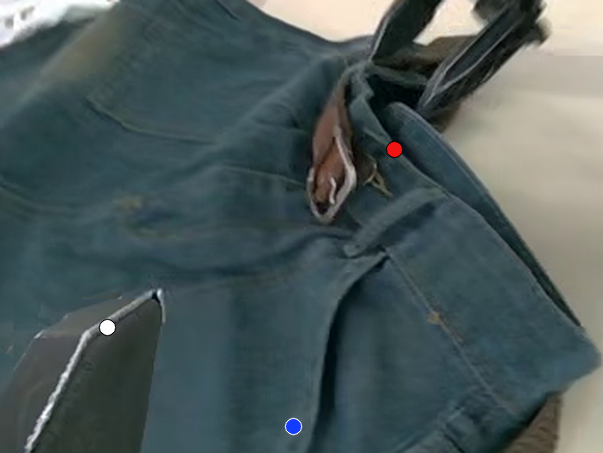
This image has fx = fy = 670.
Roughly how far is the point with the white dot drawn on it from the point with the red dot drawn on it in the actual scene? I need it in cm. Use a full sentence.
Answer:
As the crow flies, the point with the white dot drawn on it to the point with the red dot drawn on it is 29.2 centimetres.
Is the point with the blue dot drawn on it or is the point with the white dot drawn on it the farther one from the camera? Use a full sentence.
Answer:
Of the pair the point with the blue dot drawn on it and the point with the white dot drawn on it, the one farther out is the point with the blue dot drawn on it.
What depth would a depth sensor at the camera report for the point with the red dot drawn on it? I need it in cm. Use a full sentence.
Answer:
From the look of it, the point with the red dot drawn on it is 35.9 centimetres from the camera.
